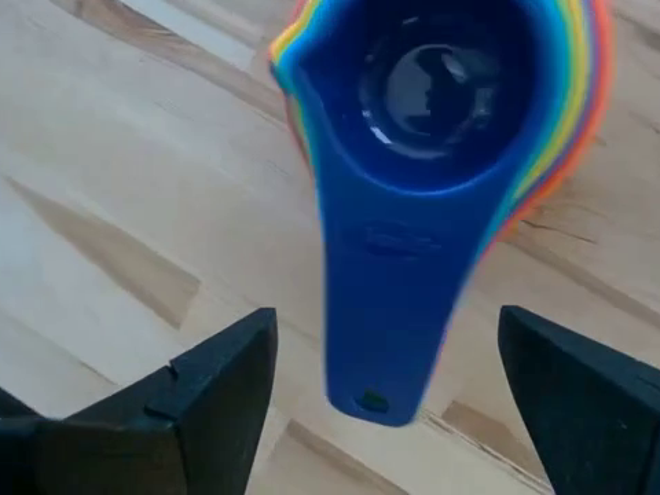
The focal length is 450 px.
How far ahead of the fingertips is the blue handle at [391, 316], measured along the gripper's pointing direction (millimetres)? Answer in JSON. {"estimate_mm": 12}
